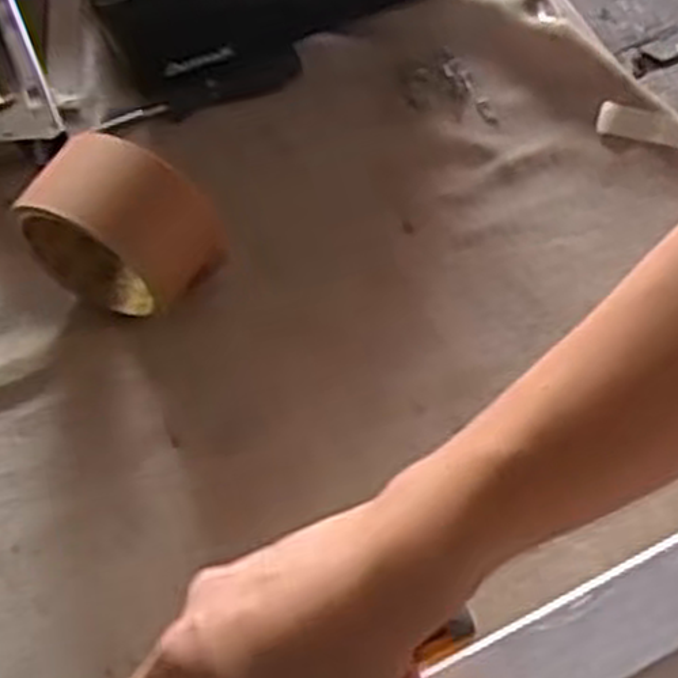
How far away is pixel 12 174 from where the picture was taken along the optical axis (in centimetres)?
61.1

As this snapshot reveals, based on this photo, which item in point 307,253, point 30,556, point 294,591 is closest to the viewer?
point 294,591

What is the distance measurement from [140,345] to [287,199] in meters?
0.114

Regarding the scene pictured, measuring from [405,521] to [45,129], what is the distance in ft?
1.106

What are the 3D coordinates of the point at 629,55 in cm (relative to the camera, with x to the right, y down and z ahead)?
(45.0, -43.7, 161.2)

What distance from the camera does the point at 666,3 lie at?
163.8 cm

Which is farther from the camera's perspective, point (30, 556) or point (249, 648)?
point (30, 556)

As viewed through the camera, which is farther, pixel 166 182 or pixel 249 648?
pixel 166 182

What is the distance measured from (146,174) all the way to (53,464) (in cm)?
14.4

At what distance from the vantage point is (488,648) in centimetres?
47.6

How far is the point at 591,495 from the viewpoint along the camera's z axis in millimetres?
367

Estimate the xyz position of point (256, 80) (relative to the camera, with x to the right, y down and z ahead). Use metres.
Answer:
(-0.049, -0.153, 0.636)

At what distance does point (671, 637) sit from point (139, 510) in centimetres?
24.5

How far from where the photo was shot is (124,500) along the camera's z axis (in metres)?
0.539

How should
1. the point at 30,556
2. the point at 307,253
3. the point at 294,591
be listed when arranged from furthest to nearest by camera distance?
the point at 307,253, the point at 30,556, the point at 294,591

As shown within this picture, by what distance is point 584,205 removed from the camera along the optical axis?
23.32 inches

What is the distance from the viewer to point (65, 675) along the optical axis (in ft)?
1.649

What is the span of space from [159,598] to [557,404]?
23.6cm

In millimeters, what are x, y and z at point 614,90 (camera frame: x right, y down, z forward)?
(161, -144, 611)

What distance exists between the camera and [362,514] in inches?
15.73

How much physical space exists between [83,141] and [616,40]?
1280 mm

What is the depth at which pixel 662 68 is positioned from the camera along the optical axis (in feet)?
5.224
